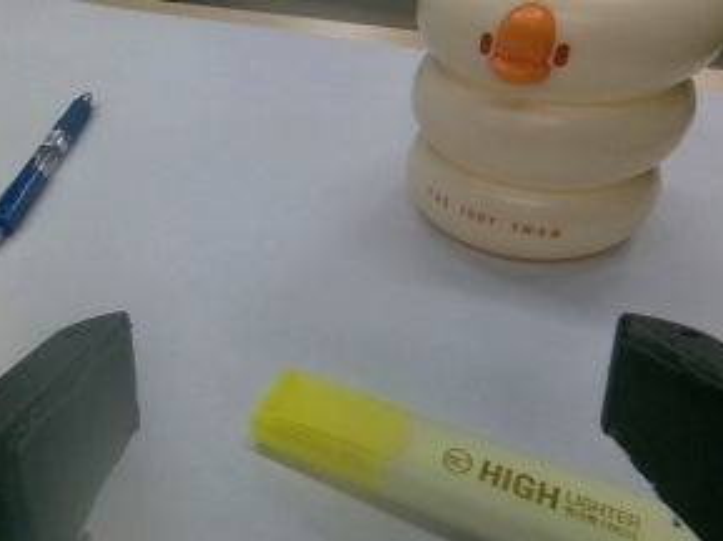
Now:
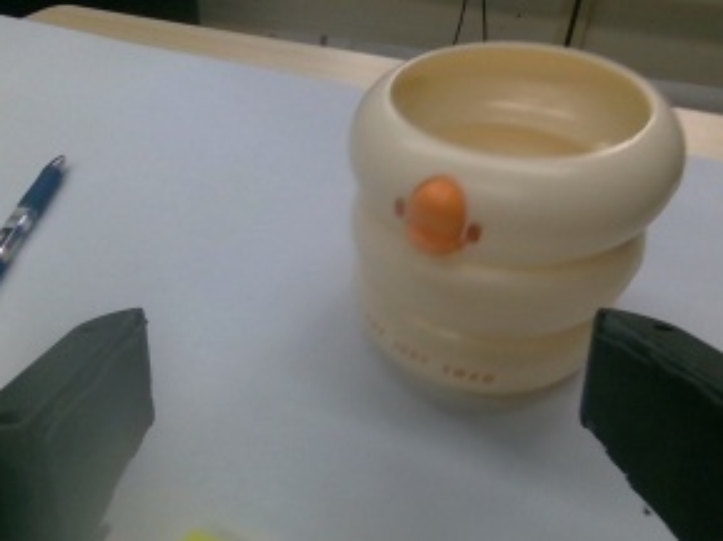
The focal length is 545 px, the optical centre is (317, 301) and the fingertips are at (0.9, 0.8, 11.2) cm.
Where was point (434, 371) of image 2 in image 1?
[500, 232]
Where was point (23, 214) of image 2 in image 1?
[59, 136]
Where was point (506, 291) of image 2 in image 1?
[581, 131]
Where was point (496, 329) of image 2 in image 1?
[568, 173]
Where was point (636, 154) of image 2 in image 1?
out of view
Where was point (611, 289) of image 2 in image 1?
[668, 141]
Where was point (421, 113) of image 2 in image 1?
out of view
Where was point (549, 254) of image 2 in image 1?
[626, 82]
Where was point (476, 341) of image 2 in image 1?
[546, 195]
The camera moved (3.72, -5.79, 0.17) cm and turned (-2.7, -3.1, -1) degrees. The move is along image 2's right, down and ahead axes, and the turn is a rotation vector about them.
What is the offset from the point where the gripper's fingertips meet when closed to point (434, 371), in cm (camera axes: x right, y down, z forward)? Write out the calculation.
Same point in image 1: (500, 232)
Lens distortion: small
Corrected for the turn = (500, 232) rotated by (2.7, 3.1, 1) degrees = (536, 208)
Parallax in y = 208 - 371 = -163 px
Pixels from centre = 208 - 301 = -93 px
Depth = (focal length * move down - pixels from centre * move ahead) / parallax = (545 * (-5.79) - (-93) * 0.17) / (-163) = (-3155.55 - (-15.81)) / (-163) = -3139.74 / (-163) = 19.3 cm
Right of the camera = (x - centre x) * depth / focal length = (434 - 317) * 19.3 / 545 = 4.1 cm
Down from the camera = (y - centre y) * depth / focal length = (371 - 301) * 19.3 / 545 = 2.5 cm
Offset = (right, down, depth) - fingertips = (4.1, 2.5, 19.3) - (0.9, 0.8, 11.2) = (3.2, 1.7, 8.1) cm
Between the fingers? no
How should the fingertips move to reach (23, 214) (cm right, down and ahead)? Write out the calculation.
Same point in image 1: (59, 136)
Lens distortion: small
Corrected for the turn = (59, 136) rotated by (2.7, 3.1, 1) degrees = (94, 108)
Parallax in y = 108 - 214 = -106 px
Pixels from centre = 108 - 301 = -193 px
Depth = (focal length * move down - pixels from centre * move ahead) / parallax = (545 * (-5.79) - (-193) * 0.17) / (-106) = (-3155.55 - (-32.81)) / (-106) = -3122.74 / (-106) = 29.5 cm
Right of the camera ~ -16.1 cm
Down from the camera ~ -4.8 cm
Offset = (right, down, depth) - fingertips = (-16.1, -4.8, 29.5) - (0.9, 0.8, 11.2) = (-17.0, -5.6, 18.3) cm
Between the fingers? no
